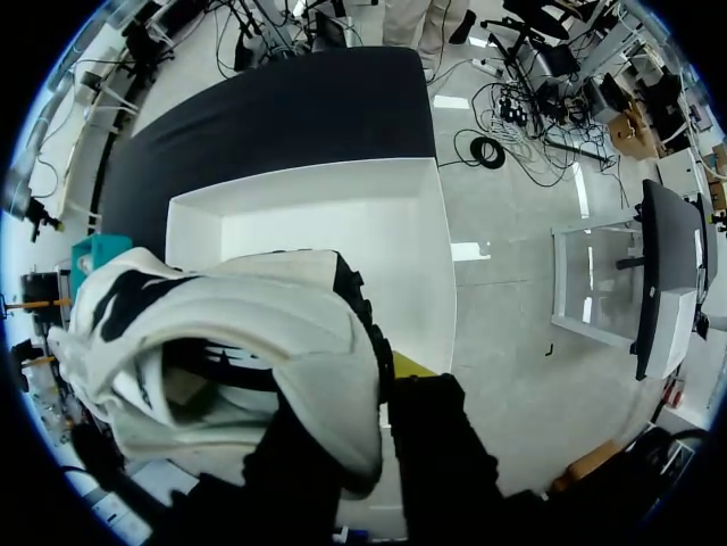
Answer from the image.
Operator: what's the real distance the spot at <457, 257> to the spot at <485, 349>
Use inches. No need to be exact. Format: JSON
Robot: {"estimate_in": 21}
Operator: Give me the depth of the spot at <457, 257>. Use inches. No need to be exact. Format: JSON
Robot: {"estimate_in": 45}
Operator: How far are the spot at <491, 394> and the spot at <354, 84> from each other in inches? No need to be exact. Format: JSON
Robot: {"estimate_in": 60}
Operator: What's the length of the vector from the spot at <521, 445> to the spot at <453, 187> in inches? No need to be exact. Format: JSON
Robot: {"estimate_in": 73}
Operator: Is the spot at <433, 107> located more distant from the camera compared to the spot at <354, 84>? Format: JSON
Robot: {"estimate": true}
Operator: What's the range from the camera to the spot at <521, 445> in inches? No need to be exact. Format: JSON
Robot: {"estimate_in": 44}
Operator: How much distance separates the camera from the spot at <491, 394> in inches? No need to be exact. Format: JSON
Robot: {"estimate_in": 44}
